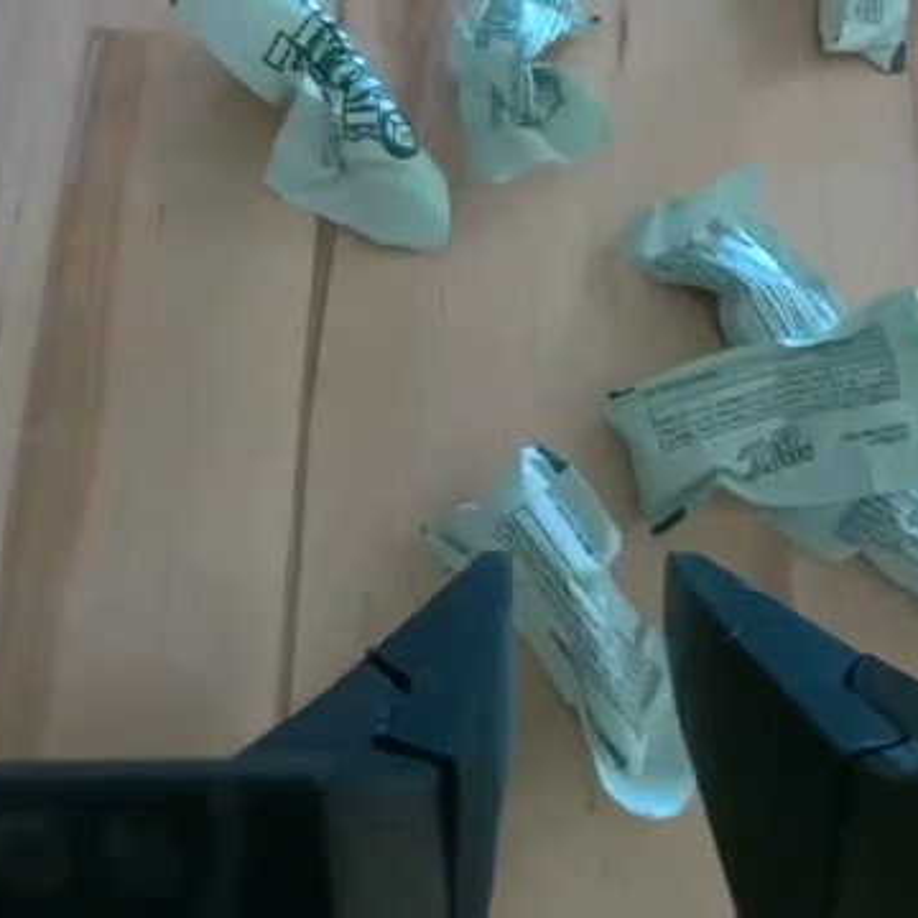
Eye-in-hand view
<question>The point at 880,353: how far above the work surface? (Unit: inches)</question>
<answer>0.8</answer>
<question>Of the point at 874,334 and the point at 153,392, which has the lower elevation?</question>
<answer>point at 153,392</answer>
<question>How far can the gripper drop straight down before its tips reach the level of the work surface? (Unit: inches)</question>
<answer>1.2</answer>
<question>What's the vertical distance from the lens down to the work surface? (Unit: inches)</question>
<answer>5.5</answer>
